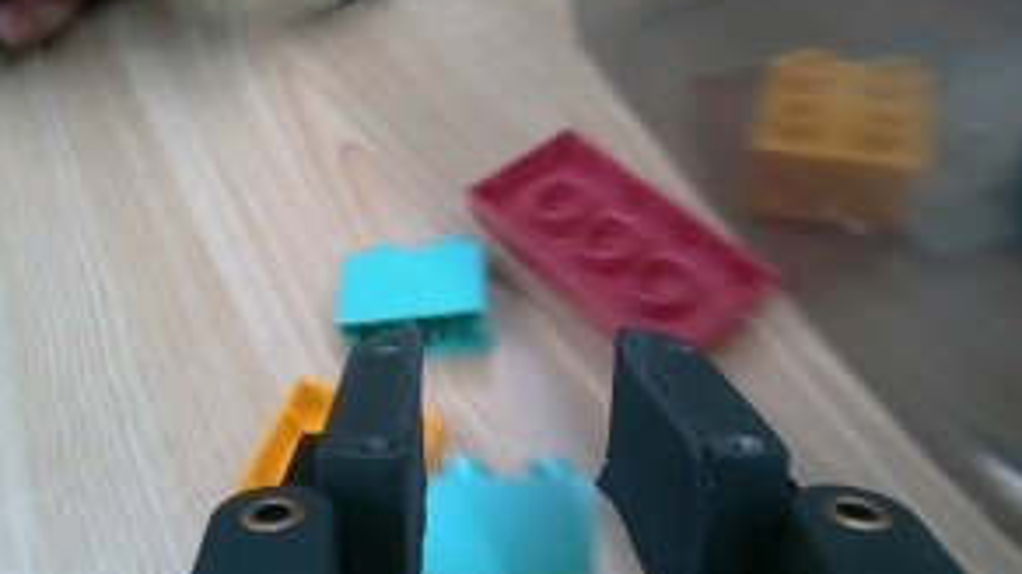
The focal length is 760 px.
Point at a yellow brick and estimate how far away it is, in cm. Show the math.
Position in the image: (841, 127)
Opposite edges: (833, 217), (847, 61)
Apparent size = sqrt((847 - 833)**2 + (217 - 61)**2) = 157 px
Physical size ~ 3.4 cm
Depth = focal length * physical size / apparent size = 760 * 3.4 / 157 = 16.5 cm
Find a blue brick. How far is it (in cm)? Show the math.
Position in the image: (418, 285)
Opposite edges: (337, 295), (484, 295)
Apparent size = 484 - 337 = 147 px
Physical size ~ 3.2 cm
Depth = focal length * physical size / apparent size = 760 * 3.2 / 147 = 16.5 cm
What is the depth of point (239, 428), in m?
0.16
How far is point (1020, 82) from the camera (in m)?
0.18
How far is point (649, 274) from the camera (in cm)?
15.7
